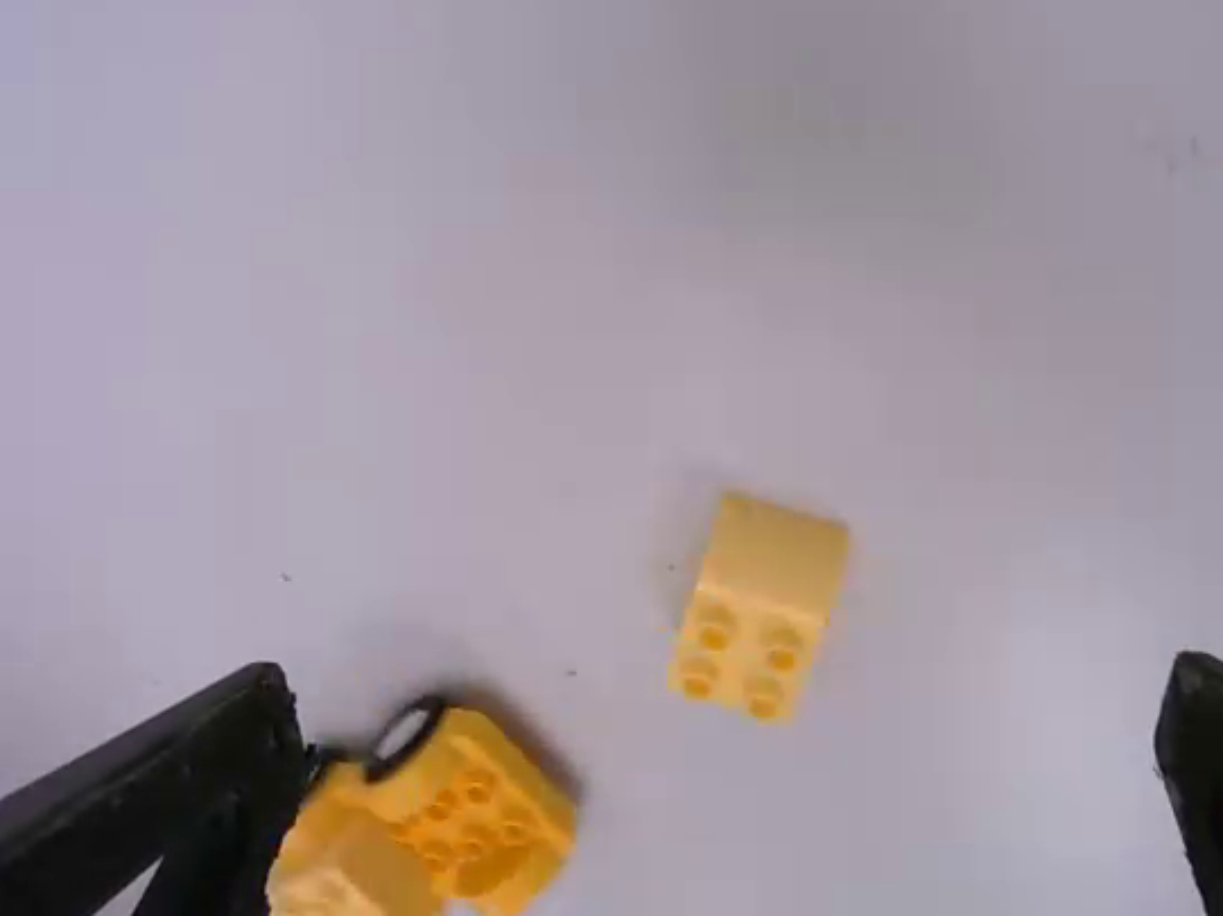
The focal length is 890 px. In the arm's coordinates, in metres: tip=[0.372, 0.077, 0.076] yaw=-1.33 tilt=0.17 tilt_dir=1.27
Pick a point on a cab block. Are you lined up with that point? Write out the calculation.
Cab block: pixel (367, 869)
Going straight down, the gripper lands at: (804, 357)
Gap right in the image ≈ -0.115 m
Gap up in the image ≈ -0.142 m
Image right, in the arm's axes = (cos(yaw), sin(yaw)) = (cos(-1.33), sin(-1.33)) = (0.238, -0.971)
Image up, in the arm's axes = (-sin(yaw), cos(yaw)) = (0.971, 0.238)
Move = gap right × image right + gap up × image up = -0.115 × (0.238, -0.971) + (-0.142) × (0.971, 0.238) = (-0.165, 0.078) m
Goal = tip + move = (0.372, 0.077) + (-0.165, 0.078) = (0.207, 0.155) m
Distance to move = √((-0.165)² + 0.078²) = 0.183 m
Lined up (within 0.02 m)? 0.183 ≥ 0.02, so no
